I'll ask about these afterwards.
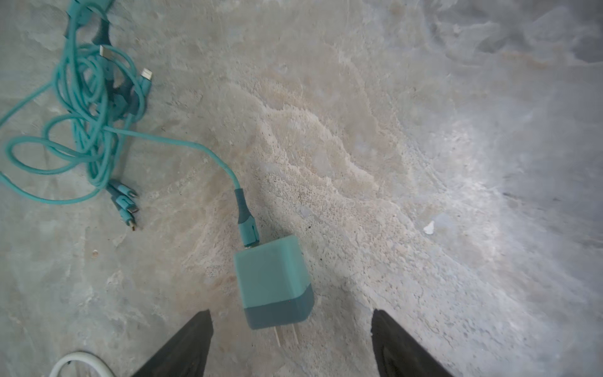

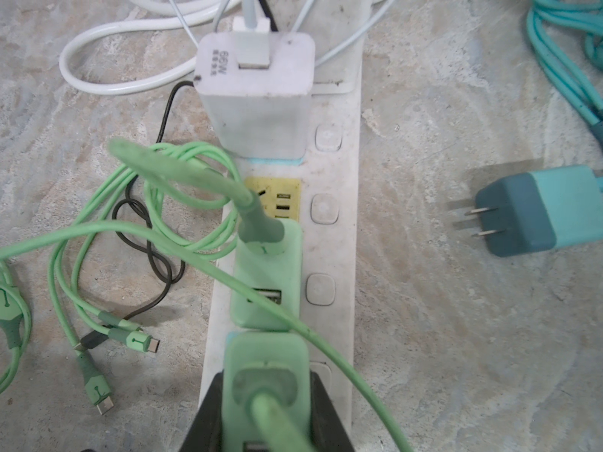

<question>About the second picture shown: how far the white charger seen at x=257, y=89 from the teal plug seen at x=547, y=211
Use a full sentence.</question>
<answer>The 3D distance between the white charger seen at x=257, y=89 and the teal plug seen at x=547, y=211 comes to 0.161 m.</answer>
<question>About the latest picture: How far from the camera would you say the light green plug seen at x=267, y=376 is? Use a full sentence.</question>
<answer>The light green plug seen at x=267, y=376 is at a depth of 0.065 m.</answer>
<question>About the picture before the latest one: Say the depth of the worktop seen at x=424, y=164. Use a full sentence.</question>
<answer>The camera sees the worktop seen at x=424, y=164 at a depth of 0.122 m.</answer>
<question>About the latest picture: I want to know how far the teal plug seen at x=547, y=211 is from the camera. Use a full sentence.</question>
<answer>The photo places the teal plug seen at x=547, y=211 at a depth of 0.153 m.</answer>
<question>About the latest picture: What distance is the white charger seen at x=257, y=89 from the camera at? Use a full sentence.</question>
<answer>The distance between the lens and the white charger seen at x=257, y=89 is 0.107 m.</answer>
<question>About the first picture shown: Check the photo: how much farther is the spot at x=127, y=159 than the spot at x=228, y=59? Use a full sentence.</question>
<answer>The depth offset of the spot at x=127, y=159 relative to the spot at x=228, y=59 is 0.038 m.</answer>
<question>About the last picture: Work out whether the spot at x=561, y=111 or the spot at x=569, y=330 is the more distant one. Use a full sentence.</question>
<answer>From the camera's viewpoint, the farther of the spot at x=561, y=111 and the spot at x=569, y=330 is the spot at x=561, y=111.</answer>
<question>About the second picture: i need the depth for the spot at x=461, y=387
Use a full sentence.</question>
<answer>The scene depth at the spot at x=461, y=387 is 0.155 m.</answer>
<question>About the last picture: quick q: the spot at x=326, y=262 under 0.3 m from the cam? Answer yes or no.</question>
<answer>yes</answer>
